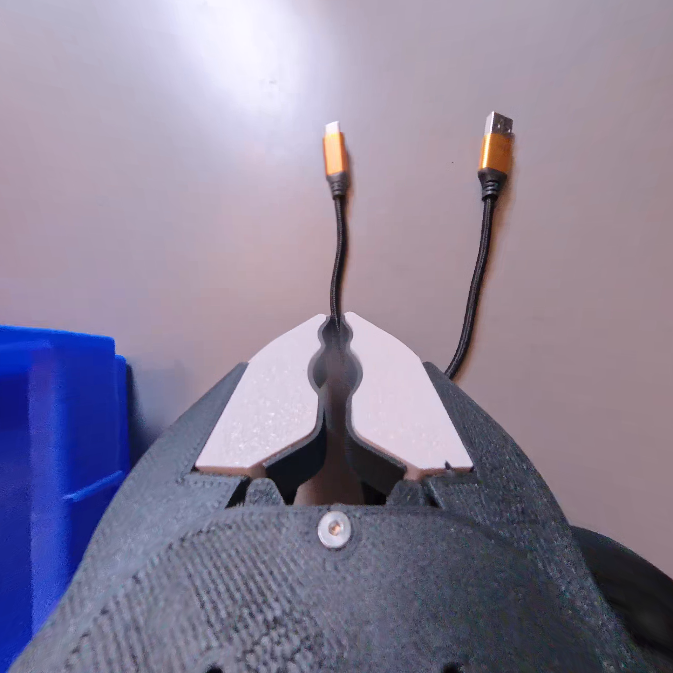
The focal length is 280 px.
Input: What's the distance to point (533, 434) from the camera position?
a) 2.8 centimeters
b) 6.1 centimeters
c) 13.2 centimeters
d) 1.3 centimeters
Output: c) 13.2 centimeters
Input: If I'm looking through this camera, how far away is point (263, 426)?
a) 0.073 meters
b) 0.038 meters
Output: a) 0.073 meters
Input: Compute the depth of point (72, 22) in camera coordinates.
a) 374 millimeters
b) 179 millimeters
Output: b) 179 millimeters
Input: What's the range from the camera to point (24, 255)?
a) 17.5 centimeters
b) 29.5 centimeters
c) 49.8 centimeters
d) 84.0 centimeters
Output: a) 17.5 centimeters
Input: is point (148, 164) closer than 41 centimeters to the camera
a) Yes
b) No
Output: a) Yes
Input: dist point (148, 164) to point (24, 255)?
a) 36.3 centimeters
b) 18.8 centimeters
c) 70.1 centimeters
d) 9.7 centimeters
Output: d) 9.7 centimeters
